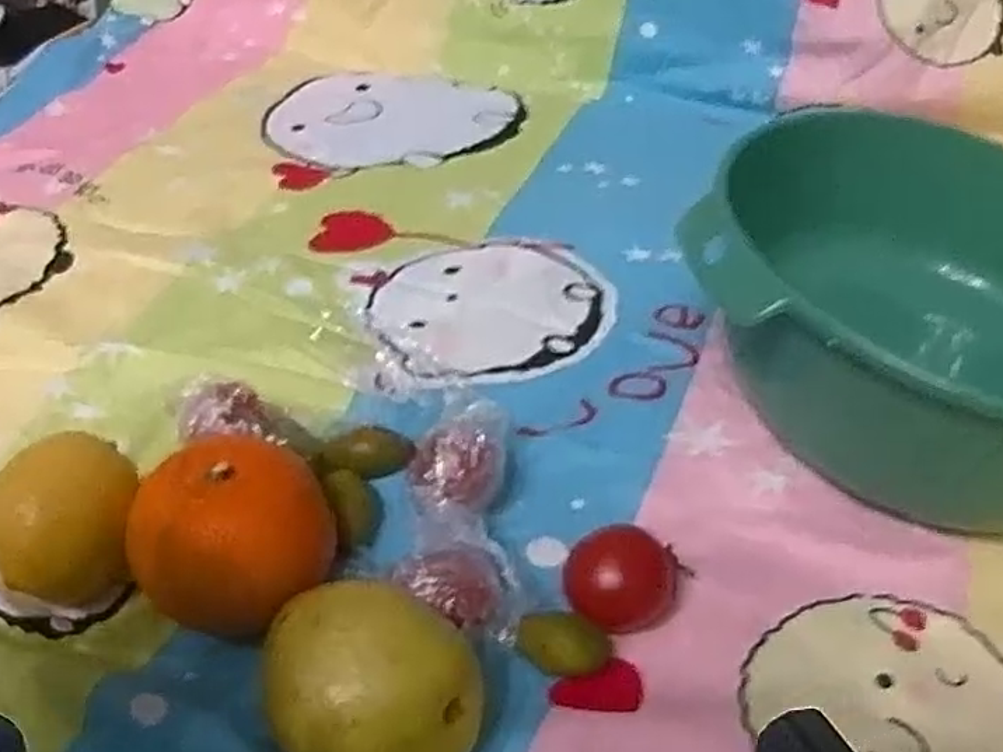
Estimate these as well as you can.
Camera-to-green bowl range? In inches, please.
13 inches or so.

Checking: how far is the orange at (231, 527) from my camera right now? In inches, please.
Estimated at 10 inches.

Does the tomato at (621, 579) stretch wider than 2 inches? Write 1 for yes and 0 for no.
0

